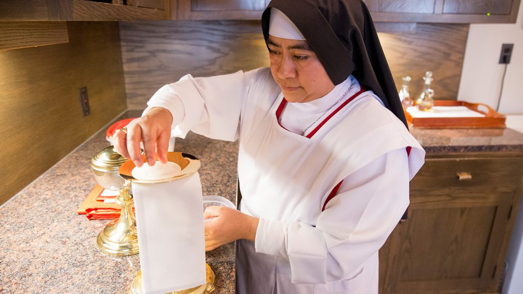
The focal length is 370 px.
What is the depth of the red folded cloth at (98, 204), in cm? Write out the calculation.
Edge pixels: (77, 209), (120, 209)
Physical size ≈ 13.1 cm
Size in the image = 120 - 77 = 43 px
Depth = focal length * physical size / size in the image = 370 * 13.1 / 43 = 112.7 cm
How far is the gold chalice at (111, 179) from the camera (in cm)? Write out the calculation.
Edge pixels: (106, 147), (118, 256)
Physical size ≈ 27.5 cm
Size in the image = sqrt((118 - 106)^2 + (256 - 147)^2) = 110 px
Depth = focal length * physical size / size in the image = 370 * 27.5 / 110 = 92.5 cm
